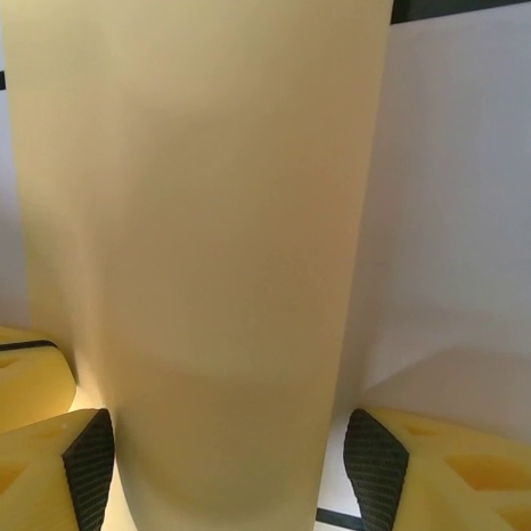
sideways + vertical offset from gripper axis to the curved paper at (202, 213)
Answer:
It's 0.6 cm to the left and 4.3 cm up.
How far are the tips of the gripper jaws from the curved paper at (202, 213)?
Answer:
4.5 cm, roughly.
